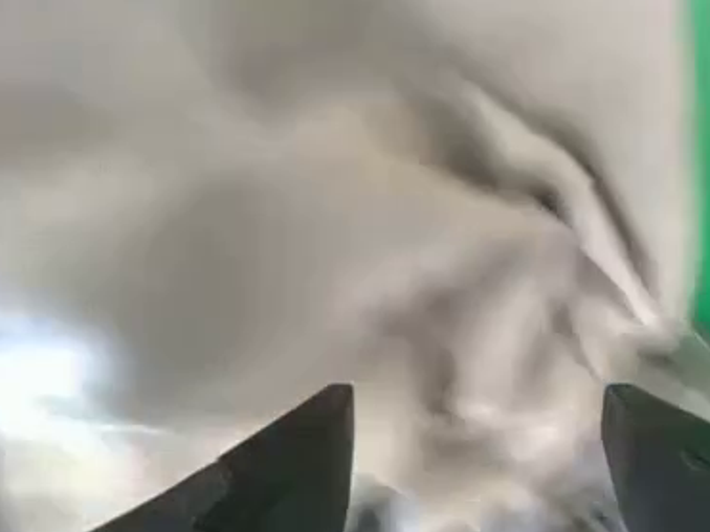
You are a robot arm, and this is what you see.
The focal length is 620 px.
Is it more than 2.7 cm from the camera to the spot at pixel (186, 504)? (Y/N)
Y.
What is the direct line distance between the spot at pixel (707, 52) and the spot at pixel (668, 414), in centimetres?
About 19.7 cm.
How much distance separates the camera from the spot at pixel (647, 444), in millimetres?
About 82 mm.
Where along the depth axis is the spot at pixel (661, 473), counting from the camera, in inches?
About 3.1 in.
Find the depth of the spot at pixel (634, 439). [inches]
About 3.4 in.
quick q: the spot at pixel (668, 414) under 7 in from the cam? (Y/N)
Y.
